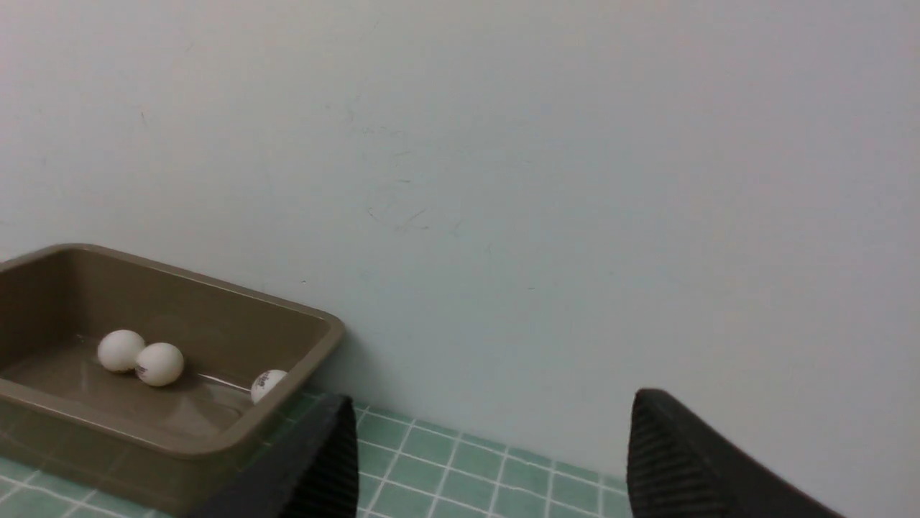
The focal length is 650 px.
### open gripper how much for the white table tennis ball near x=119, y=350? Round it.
approximately 3 cm

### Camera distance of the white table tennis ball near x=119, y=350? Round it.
approximately 60 cm

